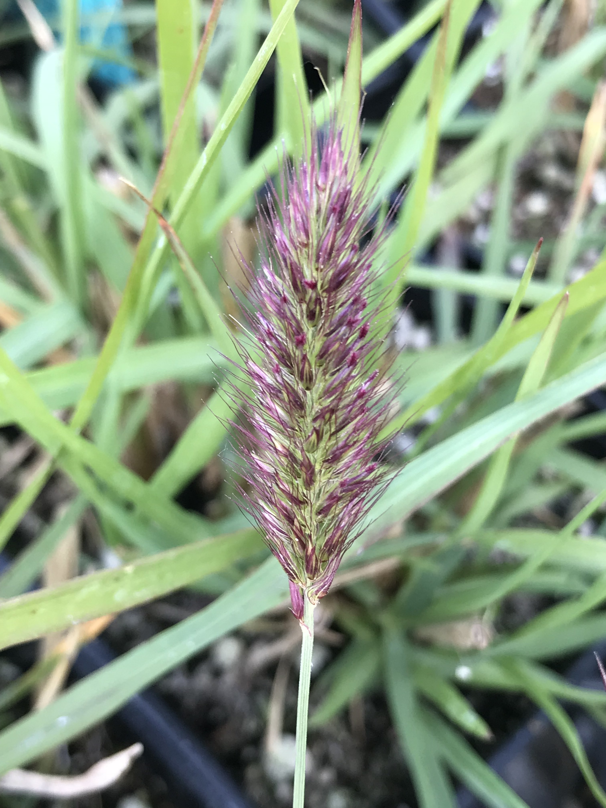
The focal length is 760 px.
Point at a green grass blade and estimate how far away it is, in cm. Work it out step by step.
Position in the image: (507, 450)
Endpoints: (472, 534), (566, 295)
Span in the image = √((566 − 472)² + (534 − 295)²) = 257 px
Actual span ≈ 5.5 cm
Depth = focal length × actual span ÷ span in the image = 760 × 5.5 ÷ 257 = 16.3 cm
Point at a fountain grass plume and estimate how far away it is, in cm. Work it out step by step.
Position in the image: (314, 367)
Endpoints: (302, 613), (334, 116)
Span in the image = √((334 − 302)² + (613 − 116)²) = 498 px
Actual span ≈ 8.6 cm
Depth = focal length × actual span ÷ span in the image = 760 × 8.6 ÷ 498 = 13.1 cm
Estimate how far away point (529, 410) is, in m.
0.152
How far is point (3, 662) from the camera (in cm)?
22.9
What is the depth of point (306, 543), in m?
0.130
